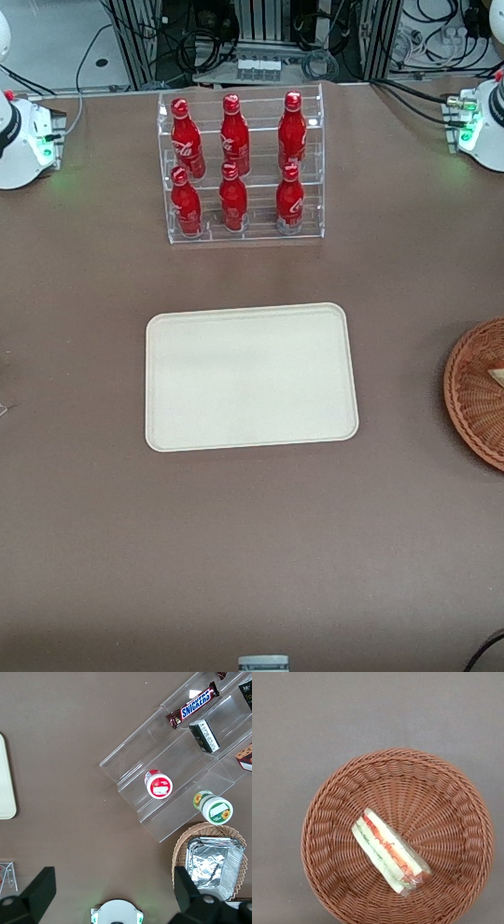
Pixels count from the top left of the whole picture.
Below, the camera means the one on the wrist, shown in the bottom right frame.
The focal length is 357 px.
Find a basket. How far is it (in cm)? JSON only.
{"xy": [452, 818], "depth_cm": 57.1}
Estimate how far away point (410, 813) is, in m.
0.57
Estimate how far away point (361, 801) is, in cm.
57.2
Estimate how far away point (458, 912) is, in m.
0.55
